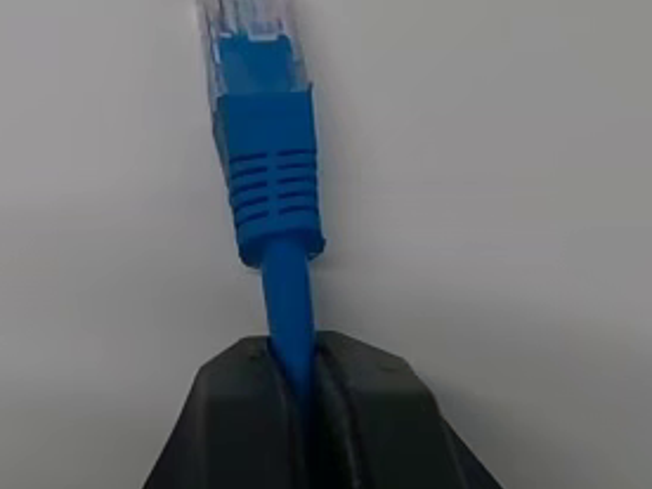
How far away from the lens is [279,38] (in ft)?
0.36

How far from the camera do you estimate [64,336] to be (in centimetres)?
10.4

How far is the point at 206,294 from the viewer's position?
110 millimetres

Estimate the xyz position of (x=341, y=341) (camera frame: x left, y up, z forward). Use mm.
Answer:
(-2, -10, 91)

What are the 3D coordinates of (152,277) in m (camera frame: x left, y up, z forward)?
(0.020, -0.004, 0.109)

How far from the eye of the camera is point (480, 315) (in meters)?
0.11

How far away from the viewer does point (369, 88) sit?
0.12 metres

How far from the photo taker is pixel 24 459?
0.10 meters

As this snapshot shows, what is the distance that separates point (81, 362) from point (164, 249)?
17 millimetres

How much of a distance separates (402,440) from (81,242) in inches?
2.08

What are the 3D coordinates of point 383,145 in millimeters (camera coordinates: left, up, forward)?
(-7, 12, 121)

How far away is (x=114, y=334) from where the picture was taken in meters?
0.10

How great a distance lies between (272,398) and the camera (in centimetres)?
7.8

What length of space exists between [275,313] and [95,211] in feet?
0.10

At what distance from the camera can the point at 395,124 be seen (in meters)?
0.12

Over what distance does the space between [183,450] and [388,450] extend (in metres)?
0.02

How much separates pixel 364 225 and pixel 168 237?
24mm

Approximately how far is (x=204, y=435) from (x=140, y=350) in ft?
0.12
